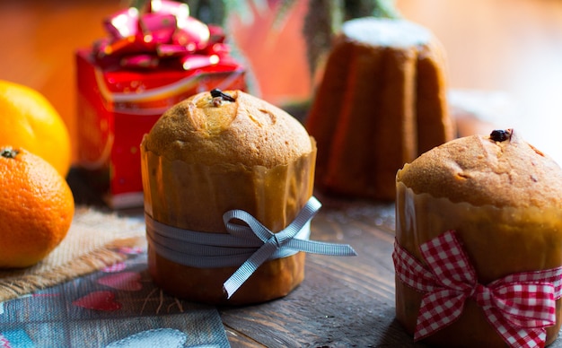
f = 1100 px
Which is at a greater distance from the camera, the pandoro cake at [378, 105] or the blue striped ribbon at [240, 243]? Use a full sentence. From the camera's viewpoint, the farther of the pandoro cake at [378, 105] and the blue striped ribbon at [240, 243] is the pandoro cake.
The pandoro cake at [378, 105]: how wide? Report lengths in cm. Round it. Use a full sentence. The estimated width of the pandoro cake at [378, 105] is 8 cm.
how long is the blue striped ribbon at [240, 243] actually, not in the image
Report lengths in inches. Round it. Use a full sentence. The span of the blue striped ribbon at [240, 243] along its longest direction is 3 in.
